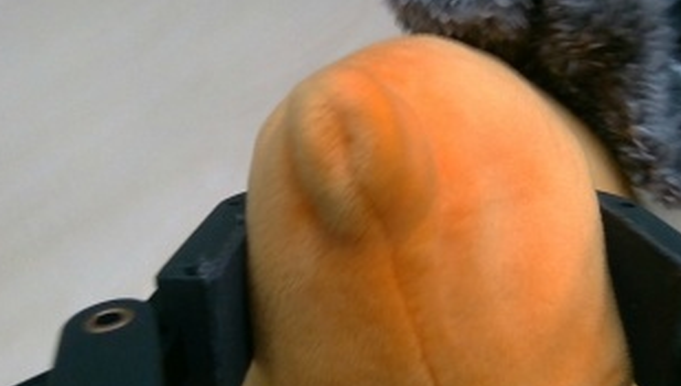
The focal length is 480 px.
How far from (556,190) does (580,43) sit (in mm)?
58

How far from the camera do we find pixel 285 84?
29.8 centimetres

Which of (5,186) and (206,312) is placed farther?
(5,186)

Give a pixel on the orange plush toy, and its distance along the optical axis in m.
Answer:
(433, 287), 0.070 m

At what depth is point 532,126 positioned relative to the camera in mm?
78

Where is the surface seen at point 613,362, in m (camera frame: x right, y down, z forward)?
(0.043, 0.027, 0.072)

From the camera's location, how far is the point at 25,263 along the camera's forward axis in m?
0.19

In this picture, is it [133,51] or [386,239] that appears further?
[133,51]

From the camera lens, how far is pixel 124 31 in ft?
1.06

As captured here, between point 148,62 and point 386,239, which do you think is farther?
point 148,62

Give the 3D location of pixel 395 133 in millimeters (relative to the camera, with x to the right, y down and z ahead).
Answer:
(8, -9, 72)

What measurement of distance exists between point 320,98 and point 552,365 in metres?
0.05

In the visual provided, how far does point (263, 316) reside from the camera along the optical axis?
0.266 ft

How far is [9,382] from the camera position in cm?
16.1

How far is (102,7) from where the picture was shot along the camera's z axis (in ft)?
1.13

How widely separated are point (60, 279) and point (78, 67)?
15.3 centimetres

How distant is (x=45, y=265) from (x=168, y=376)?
0.15m

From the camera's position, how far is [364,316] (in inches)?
2.83
